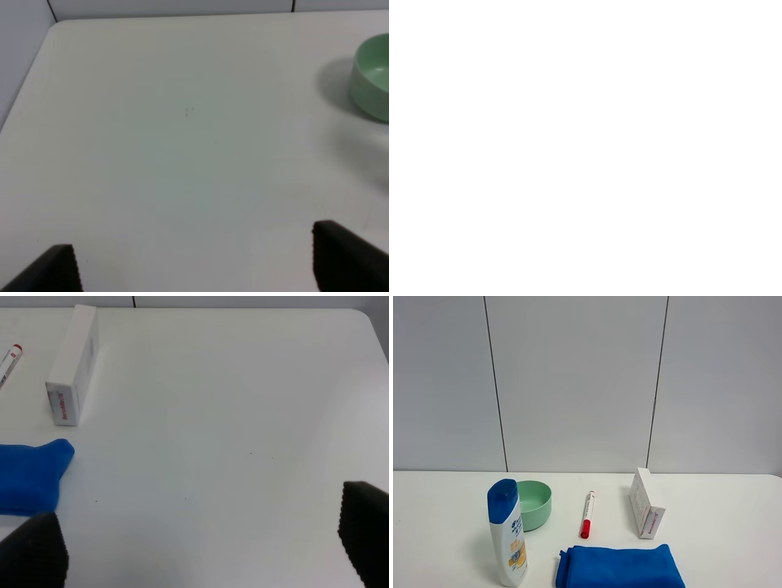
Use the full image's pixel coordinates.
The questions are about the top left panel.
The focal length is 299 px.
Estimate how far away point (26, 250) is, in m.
0.316
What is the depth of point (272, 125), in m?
0.403
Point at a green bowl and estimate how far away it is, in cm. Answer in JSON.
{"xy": [372, 85], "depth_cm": 35.5}
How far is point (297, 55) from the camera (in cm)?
49.0
